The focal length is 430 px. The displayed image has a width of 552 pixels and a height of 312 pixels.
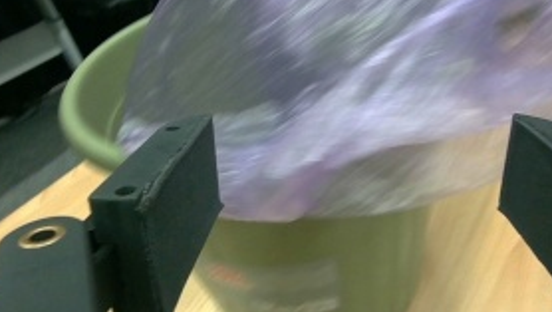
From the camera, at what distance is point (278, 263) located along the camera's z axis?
0.700 feet

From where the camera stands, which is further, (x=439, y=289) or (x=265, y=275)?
(x=439, y=289)

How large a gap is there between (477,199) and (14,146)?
202.7cm

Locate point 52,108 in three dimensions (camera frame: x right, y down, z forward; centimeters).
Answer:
(-104.3, -22.9, 215.5)

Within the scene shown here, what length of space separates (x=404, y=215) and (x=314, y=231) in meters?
0.06

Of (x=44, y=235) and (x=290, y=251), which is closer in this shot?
(x=44, y=235)

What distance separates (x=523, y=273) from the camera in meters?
0.30

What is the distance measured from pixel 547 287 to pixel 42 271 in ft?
1.09

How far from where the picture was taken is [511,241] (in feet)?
1.08

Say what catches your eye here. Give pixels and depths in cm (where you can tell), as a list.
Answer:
- bag (384, 26)
- bucket (304, 307): 24.3 cm

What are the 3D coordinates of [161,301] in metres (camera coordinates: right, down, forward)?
(-0.019, 0.025, 0.078)

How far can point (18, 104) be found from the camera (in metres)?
2.14

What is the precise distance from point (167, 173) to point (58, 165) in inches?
73.74

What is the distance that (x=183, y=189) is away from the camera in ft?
0.28

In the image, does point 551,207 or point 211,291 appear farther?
point 211,291

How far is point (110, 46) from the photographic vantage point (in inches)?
10.78

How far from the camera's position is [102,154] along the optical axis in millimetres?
185

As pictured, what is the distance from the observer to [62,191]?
50.9cm
